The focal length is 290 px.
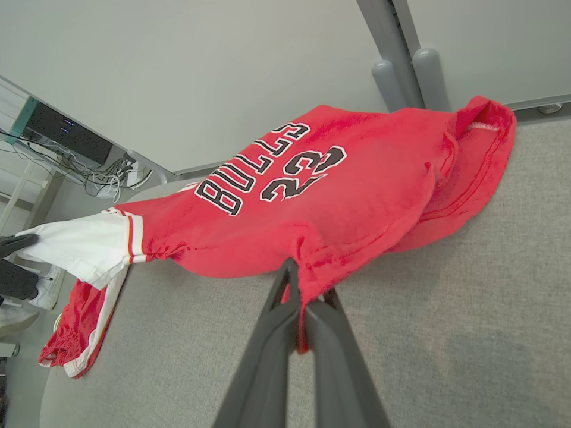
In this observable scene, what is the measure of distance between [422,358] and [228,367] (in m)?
0.167

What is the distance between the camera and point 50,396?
444mm

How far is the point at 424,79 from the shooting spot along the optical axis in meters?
0.464

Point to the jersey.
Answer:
(333, 189)

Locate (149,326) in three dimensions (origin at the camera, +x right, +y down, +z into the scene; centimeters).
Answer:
(-16.7, 13.9, 35.6)

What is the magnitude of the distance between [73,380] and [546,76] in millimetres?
800

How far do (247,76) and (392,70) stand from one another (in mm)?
275

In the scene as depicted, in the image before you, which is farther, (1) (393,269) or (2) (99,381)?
(2) (99,381)

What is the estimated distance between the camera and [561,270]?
162 millimetres

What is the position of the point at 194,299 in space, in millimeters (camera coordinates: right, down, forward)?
(-105, 98, 334)

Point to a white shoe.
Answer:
(3, 321)

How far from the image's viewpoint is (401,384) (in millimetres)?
175

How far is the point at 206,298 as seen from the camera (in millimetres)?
321

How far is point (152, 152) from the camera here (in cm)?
102.9

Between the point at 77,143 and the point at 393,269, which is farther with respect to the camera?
the point at 77,143

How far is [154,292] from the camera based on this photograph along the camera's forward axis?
0.390 metres

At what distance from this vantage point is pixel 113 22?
0.585 m

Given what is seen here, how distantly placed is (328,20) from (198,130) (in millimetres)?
482
